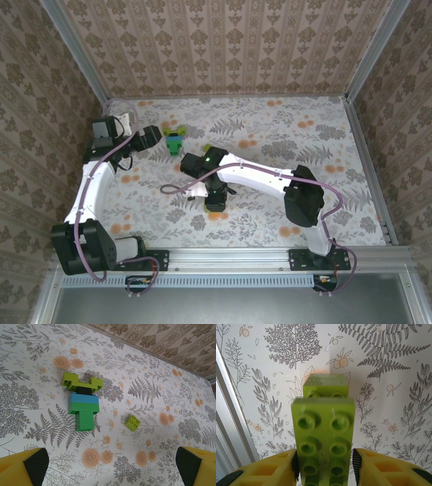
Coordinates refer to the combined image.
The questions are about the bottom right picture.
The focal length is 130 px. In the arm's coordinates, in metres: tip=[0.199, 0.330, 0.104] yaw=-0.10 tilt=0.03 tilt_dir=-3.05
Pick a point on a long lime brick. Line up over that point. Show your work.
Long lime brick: pixel (324, 435)
Where the gripper would land: (326, 455)
Offset right in the picture: about 0.000 m
Offset up in the picture: about 0.023 m
Picture right, in the arm's axes = (cos(yaw), sin(yaw)) = (cos(-0.10), sin(-0.10)) = (0.995, -0.100)
Picture up, in the arm's axes = (-sin(yaw), cos(yaw)) = (0.100, 0.995)
Move = offset right * picture right + offset up * picture up = 0.000 * (0.995, -0.100) + 0.023 * (0.100, 0.995) = (0.002, 0.023) m
Target = tip + move = (0.199, 0.330) + (0.002, 0.023) = (0.201, 0.353) m
Length of the move = sqrt(0.002^2 + 0.023^2) = 0.023 m
Already lined up (within 0.02 m)? 0.023 >= 0.02, so no
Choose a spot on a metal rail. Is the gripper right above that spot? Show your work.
Metal rail: pixel (229, 425)
Where the gripper would land: (326, 455)
Offset right in the picture: about -0.153 m
Offset up in the picture: about -0.042 m, after correcting for the viewing angle (in raw pixels, the point is above the landing spot)
Picture right, in the arm's axes = (cos(yaw), sin(yaw)) = (cos(-0.10), sin(-0.10)) = (0.995, -0.100)
Picture up, in the arm's axes = (-sin(yaw), cos(yaw)) = (0.100, 0.995)
Move = offset right * picture right + offset up * picture up = -0.153 * (0.995, -0.100) + (-0.042) * (0.100, 0.995) = (-0.156, -0.026) m
Target = tip + move = (0.199, 0.330) + (-0.156, -0.026) = (0.043, 0.304) m
Length of the move = sqrt((-0.156)^2 + (-0.026)^2) = 0.158 m
Lined up (within 0.02 m)? 0.158 >= 0.02, so no
